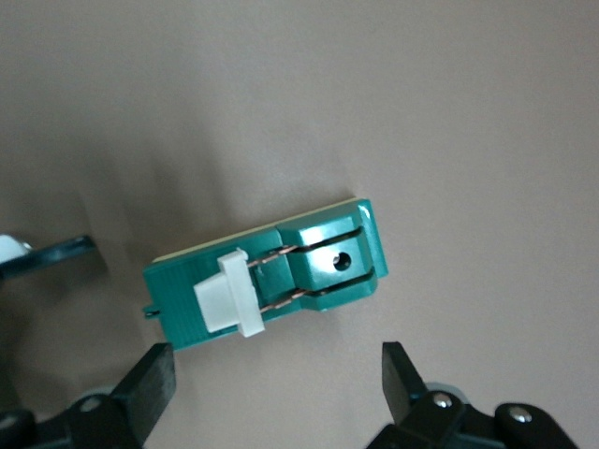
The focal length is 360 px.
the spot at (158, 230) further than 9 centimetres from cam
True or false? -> true
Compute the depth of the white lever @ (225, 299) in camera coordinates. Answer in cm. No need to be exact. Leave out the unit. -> 16
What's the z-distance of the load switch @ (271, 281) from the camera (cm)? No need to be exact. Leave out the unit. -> 18
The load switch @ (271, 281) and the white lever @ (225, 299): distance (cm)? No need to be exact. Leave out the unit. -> 3
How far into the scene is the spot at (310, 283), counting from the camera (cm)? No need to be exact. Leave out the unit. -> 17
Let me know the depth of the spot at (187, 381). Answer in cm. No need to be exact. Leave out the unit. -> 21
